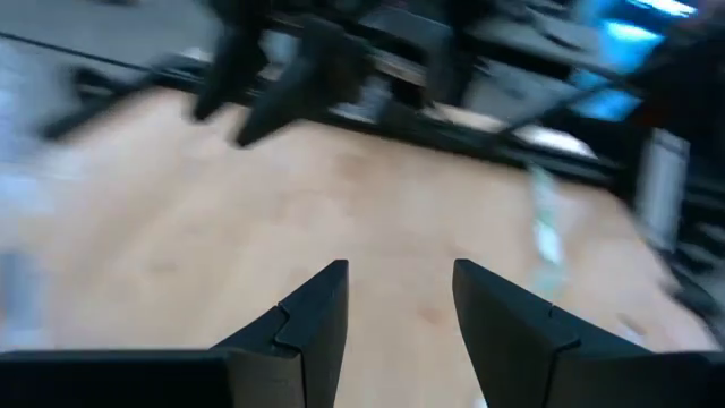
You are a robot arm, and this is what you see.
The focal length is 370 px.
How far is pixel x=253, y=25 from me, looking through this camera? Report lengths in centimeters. 22
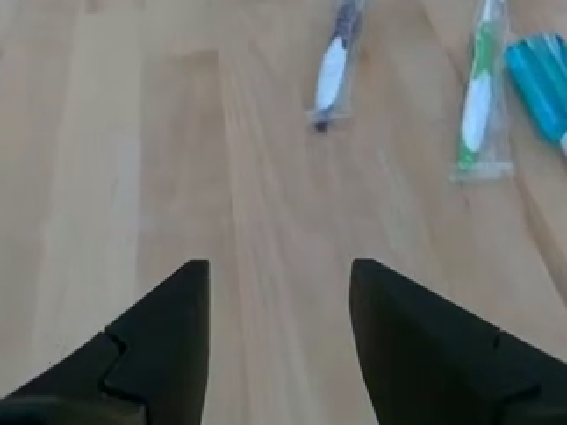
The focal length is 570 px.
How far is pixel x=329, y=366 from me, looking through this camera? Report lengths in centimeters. 24
